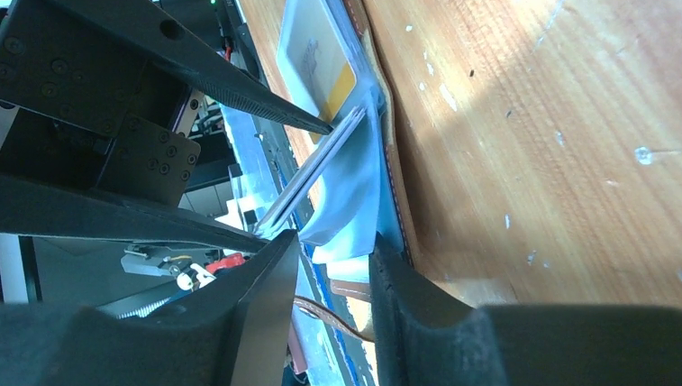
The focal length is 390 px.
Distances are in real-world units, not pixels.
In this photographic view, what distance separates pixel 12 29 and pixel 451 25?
15.1 cm

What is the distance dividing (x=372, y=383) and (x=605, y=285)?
0.815ft

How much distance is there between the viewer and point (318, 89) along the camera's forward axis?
0.573 ft

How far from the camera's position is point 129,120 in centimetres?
18.0

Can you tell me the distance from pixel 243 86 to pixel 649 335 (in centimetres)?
16.5

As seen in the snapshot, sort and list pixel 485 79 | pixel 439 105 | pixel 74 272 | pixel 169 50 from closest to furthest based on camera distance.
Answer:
pixel 485 79, pixel 439 105, pixel 169 50, pixel 74 272

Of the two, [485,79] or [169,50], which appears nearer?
[485,79]

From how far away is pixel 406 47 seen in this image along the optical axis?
12.2cm

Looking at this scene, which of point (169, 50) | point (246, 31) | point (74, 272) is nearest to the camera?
point (169, 50)

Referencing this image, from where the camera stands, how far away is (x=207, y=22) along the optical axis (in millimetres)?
384

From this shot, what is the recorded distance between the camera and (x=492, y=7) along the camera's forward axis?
85 millimetres

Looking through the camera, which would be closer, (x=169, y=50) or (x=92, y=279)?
(x=169, y=50)

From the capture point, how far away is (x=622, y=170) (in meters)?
0.068

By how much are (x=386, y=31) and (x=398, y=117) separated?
1.17 inches

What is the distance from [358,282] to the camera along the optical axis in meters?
0.173

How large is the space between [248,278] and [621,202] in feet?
0.264

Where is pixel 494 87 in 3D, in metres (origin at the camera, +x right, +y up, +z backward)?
(0.037, 0.025, -0.092)

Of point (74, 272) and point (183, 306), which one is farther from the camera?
point (74, 272)

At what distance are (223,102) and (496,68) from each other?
137mm

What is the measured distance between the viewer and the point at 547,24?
74mm

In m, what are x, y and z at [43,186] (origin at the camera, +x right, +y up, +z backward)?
(-0.112, 0.003, -0.146)

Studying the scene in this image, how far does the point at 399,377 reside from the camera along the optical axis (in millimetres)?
61

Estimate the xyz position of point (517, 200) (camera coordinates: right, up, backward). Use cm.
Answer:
(4.4, -0.2, -9.6)
